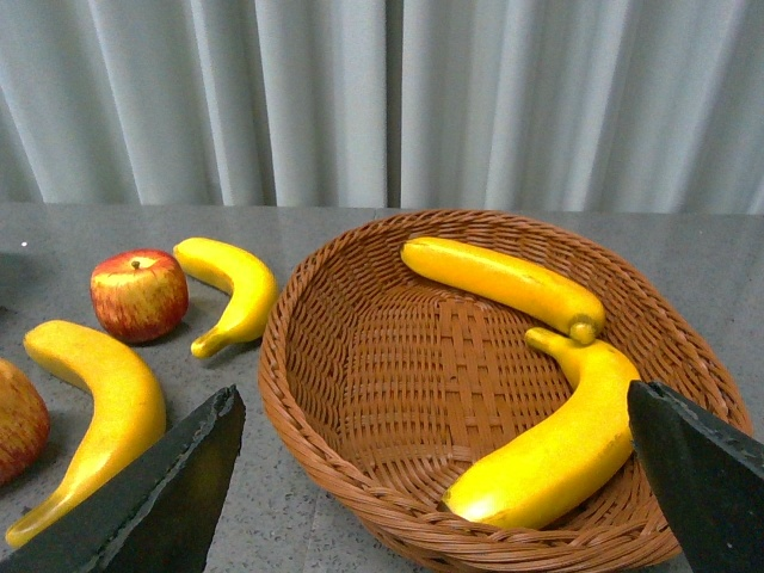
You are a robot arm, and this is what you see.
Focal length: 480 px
**How far across, left or right, is the apple located at (139, 287) from the jaws? Use a full sentence.**
The lateral move that lines the hand up with the apple located at (139, 287) is 19.1 cm left.

**What's the forward offset of the apple located at (139, 287) from the fingertips along the tool axis? Use a full sentence.**
In the gripper's forward direction, the gap from the tips to the apple located at (139, 287) measures 23.1 cm.

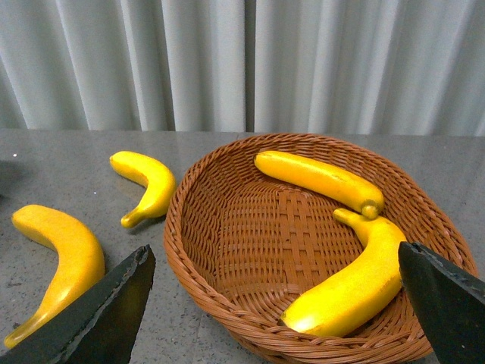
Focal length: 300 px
**How far across, left or right, is the yellow banana located at (317, 176) from the jaws? Use a full sentence.**
The lateral move that lines the hand up with the yellow banana located at (317, 176) is 8.5 cm right.

**What's the forward offset of the yellow banana located at (317, 176) from the fingertips along the tool axis? Use a full sentence.**
In the gripper's forward direction, the gap from the tips to the yellow banana located at (317, 176) measures 26.0 cm.

